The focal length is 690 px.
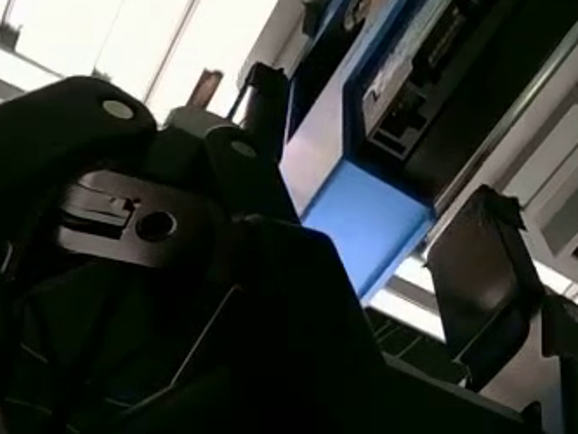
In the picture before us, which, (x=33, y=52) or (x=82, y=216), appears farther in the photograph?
(x=33, y=52)

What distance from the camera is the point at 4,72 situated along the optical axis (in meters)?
0.288

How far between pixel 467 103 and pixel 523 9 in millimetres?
18

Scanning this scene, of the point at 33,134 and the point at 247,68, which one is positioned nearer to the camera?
the point at 33,134

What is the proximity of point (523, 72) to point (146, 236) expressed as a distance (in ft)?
0.229

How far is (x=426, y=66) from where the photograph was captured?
0.120 m

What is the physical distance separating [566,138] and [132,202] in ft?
0.724

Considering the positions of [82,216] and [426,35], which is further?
[426,35]

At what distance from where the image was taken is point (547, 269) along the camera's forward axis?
0.320 m

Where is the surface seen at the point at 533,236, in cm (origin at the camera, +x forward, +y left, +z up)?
(29.9, -10.8, -0.9)

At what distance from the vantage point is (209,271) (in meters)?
0.101

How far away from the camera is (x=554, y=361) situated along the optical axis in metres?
0.100

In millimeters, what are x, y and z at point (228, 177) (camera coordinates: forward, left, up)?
(107, 9, 6)

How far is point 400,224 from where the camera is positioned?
0.131 m

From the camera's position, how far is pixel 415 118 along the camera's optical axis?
124 mm

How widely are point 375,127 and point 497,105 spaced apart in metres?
0.022

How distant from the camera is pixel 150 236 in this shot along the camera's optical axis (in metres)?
0.102

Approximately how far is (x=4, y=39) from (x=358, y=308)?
24.7 centimetres

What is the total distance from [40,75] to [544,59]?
22.8cm

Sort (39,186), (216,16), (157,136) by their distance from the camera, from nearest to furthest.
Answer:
(39,186) → (157,136) → (216,16)

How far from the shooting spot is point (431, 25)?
12.0cm

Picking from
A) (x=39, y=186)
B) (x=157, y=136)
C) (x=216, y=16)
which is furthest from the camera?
(x=216, y=16)

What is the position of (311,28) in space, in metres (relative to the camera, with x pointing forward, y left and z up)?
(0.249, -0.008, 0.069)
